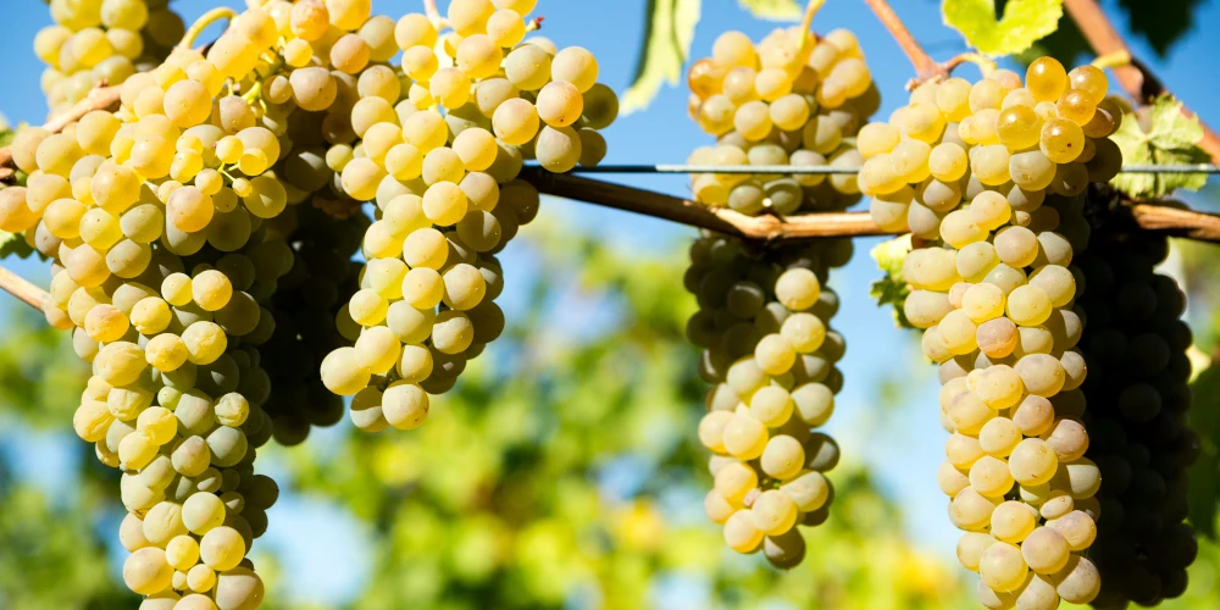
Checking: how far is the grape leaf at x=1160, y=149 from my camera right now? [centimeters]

48.3

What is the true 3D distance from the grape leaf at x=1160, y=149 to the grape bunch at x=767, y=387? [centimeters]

16.7

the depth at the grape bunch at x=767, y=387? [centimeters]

44.8

